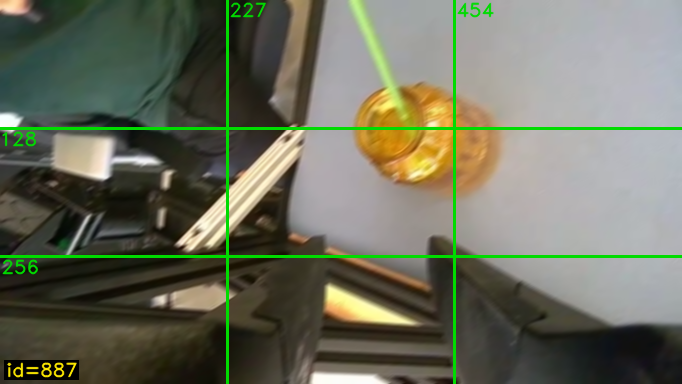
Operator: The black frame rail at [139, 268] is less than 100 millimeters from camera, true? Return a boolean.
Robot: false
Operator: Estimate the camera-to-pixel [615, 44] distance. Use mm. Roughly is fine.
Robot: 194
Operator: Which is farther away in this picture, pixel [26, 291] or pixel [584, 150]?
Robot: pixel [584, 150]
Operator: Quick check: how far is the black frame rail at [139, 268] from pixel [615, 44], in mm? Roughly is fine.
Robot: 319
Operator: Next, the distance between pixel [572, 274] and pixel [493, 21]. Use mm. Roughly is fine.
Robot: 171
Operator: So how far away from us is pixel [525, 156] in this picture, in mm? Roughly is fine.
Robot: 221
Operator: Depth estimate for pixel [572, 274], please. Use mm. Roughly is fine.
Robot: 206
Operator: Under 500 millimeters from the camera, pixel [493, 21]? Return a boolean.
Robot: true
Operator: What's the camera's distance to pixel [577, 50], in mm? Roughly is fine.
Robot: 205
